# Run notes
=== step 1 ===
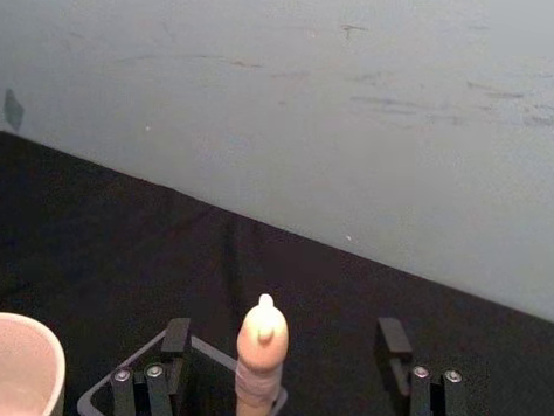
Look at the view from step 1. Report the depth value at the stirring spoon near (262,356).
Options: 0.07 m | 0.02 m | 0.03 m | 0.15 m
0.15 m
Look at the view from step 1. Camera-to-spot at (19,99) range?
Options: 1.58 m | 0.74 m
0.74 m
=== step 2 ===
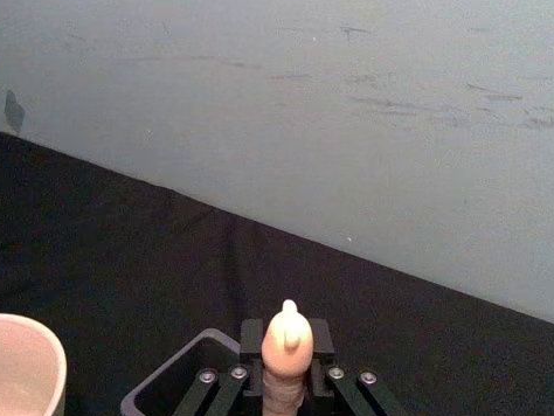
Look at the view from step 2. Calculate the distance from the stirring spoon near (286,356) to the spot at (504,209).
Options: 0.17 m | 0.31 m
0.31 m
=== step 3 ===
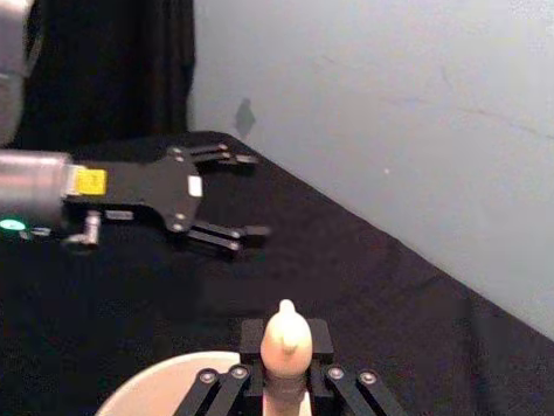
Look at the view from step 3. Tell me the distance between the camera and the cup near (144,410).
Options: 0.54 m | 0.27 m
0.27 m
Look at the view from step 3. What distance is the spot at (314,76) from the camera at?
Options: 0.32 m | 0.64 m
0.64 m
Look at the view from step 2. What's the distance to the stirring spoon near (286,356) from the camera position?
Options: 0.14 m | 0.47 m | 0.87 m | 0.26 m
0.14 m
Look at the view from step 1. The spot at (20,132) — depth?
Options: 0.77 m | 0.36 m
0.77 m
